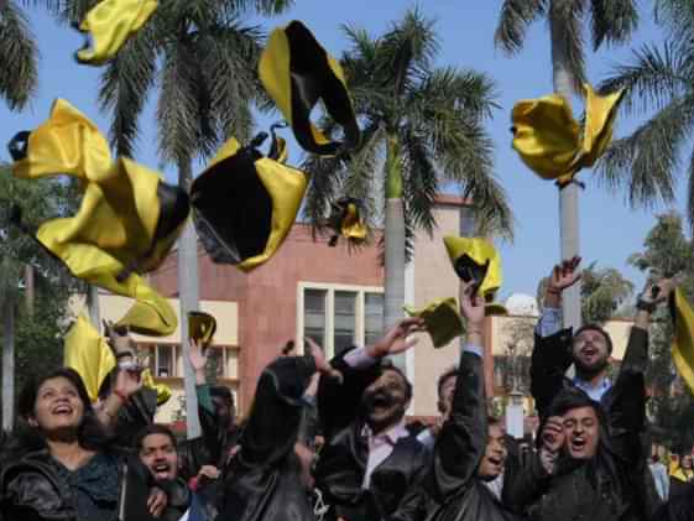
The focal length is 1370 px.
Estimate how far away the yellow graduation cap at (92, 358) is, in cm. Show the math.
Edge pixels: (67, 329), (108, 382)
True span ≈ 28.6 cm
Span in pixels = √((108 - 67)² + (382 - 329)²) = 67 px
Distance from the camera = focal length · true span / span in pixels = 1370 · 28.6 / 67 = 584.8 cm
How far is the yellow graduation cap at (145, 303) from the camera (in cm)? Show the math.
Edge pixels: (127, 308), (177, 326)
True span ≈ 22.3 cm
Span in pixels = √((177 - 127)² + (326 - 308)²) = 53 px
Distance from the camera = focal length · true span / span in pixels = 1370 · 22.3 / 53 = 576.4 cm
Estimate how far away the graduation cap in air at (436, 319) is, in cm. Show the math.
Edge pixels: (410, 315), (456, 298)
True span ≈ 19.6 cm
Span in pixels = √((456 - 410)² + (315 - 298)²) = 49 px
Distance from the camera = focal length · true span / span in pixels = 1370 · 19.6 / 49 = 548.0 cm
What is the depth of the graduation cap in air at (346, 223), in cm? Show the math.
Edge pixels: (351, 197), (351, 244)
True span ≈ 21.2 cm
Span in pixels = 244 - 197 = 47 px
Distance from the camera = focal length · true span / span in pixels = 1370 · 21.2 / 47 = 618.0 cm
